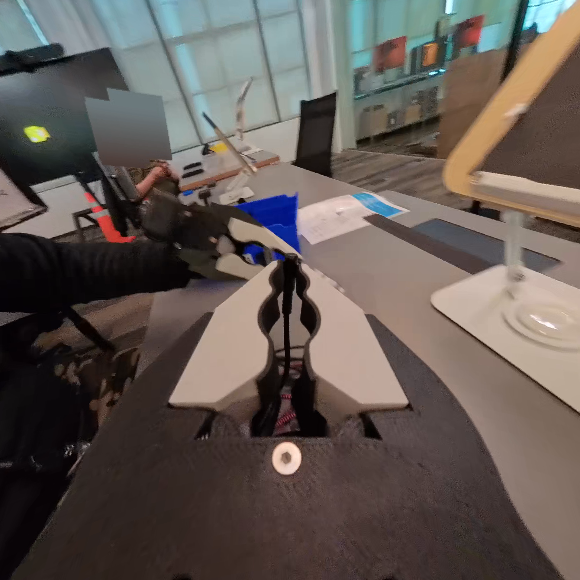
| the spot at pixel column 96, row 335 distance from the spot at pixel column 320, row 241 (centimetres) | 79.3 |
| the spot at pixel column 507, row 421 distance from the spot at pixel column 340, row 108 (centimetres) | 562.1 |
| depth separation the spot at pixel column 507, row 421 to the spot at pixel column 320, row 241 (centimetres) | 38.5 |
